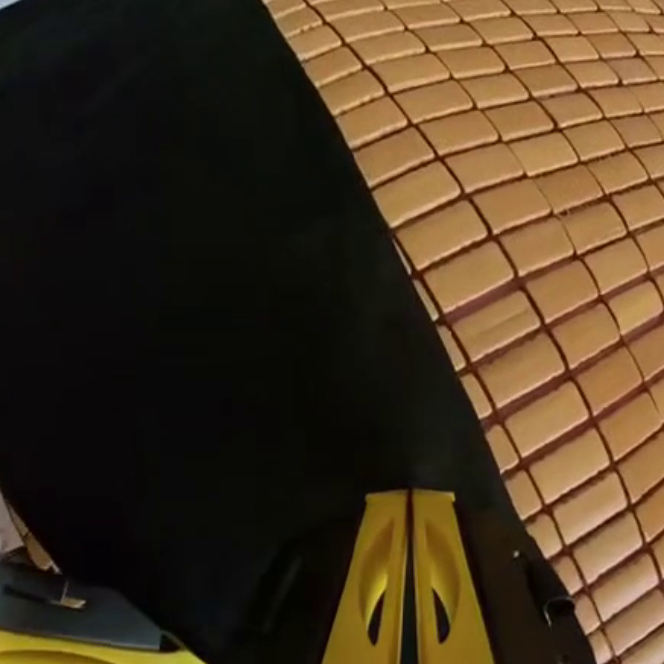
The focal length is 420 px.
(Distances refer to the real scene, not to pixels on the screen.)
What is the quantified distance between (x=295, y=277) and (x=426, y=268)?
2.16 inches

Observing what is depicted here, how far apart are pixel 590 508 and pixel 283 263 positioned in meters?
0.171

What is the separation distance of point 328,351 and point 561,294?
10.8cm

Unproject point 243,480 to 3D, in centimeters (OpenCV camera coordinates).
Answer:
(-3.7, 5.8, 16.5)

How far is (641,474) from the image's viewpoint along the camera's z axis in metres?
0.156

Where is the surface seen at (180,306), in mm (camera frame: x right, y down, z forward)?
(-64, -13, 180)

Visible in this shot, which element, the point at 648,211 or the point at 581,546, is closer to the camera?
the point at 581,546

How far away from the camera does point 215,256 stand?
0.605 feet

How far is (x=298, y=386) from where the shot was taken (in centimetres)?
17.2

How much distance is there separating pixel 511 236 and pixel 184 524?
0.191 metres

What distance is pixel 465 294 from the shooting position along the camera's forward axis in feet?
0.590

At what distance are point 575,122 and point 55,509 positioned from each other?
1.068ft

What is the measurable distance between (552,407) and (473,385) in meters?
0.037

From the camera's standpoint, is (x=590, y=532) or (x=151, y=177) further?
(x=151, y=177)

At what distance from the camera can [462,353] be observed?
0.175 metres

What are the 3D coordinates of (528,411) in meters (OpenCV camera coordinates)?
(0.083, 0.030, 0.166)

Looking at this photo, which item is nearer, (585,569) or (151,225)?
(585,569)

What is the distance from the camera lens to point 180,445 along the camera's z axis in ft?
0.553

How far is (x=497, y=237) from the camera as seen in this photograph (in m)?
0.187

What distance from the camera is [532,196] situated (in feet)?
0.634

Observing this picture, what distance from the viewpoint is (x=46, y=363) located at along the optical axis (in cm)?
17.7
